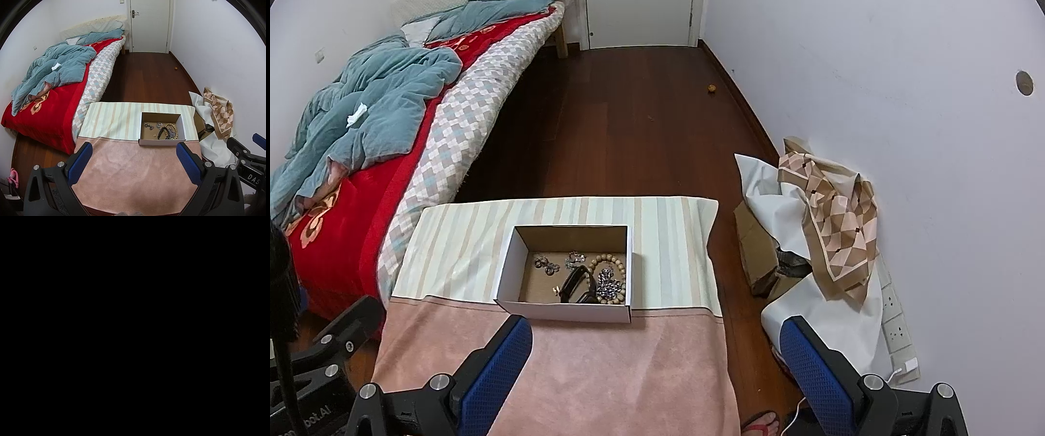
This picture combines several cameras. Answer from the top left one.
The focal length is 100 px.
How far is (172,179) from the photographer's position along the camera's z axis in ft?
1.030

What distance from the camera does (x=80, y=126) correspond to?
1.488ft

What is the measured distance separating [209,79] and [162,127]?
0.975 meters

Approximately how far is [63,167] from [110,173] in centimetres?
33.6

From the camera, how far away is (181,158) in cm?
9.5

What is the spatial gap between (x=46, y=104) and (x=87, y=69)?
1.334 ft

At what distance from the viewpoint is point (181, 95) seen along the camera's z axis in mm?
1212

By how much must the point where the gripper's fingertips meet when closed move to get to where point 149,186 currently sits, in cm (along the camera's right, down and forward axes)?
(5.7, 23.9, 17.5)

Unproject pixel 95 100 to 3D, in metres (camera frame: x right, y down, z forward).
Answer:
(-0.233, -0.071, 0.581)

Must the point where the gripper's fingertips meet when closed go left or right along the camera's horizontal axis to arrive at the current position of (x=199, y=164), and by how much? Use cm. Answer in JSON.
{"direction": "right", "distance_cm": 5.7}

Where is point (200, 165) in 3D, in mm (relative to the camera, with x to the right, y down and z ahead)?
(57, 45, 65)

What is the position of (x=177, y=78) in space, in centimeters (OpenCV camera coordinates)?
(69.7, -54.8, 143.9)

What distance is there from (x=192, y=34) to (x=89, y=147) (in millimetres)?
1710

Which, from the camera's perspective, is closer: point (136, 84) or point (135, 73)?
point (136, 84)

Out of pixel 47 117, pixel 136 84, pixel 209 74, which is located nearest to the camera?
pixel 47 117

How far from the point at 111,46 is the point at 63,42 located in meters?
1.051

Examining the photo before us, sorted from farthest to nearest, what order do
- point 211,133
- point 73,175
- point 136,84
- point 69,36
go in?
1. point 69,36
2. point 136,84
3. point 211,133
4. point 73,175

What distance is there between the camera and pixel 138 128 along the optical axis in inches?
17.90

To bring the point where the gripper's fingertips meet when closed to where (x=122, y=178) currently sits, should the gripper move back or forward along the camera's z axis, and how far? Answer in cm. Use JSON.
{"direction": "forward", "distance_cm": 19.6}

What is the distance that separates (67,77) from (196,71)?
1487 mm

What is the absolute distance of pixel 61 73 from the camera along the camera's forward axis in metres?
0.572

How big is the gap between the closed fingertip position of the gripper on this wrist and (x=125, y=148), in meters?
0.294

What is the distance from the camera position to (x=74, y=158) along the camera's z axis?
7.6cm

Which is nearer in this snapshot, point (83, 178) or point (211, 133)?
point (83, 178)

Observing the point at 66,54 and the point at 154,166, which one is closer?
the point at 154,166

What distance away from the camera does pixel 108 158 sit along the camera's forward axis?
1.228 ft

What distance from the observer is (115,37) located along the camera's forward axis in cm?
136.0
